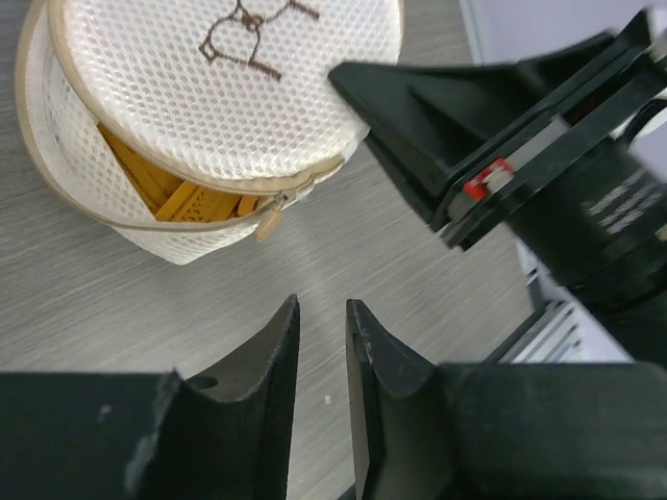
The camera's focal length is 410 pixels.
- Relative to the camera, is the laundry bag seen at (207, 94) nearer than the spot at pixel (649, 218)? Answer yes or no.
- no
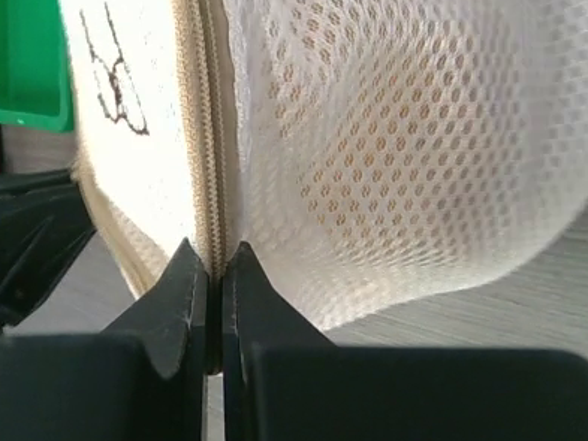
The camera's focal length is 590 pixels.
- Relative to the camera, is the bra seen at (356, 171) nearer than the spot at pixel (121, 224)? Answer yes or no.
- yes
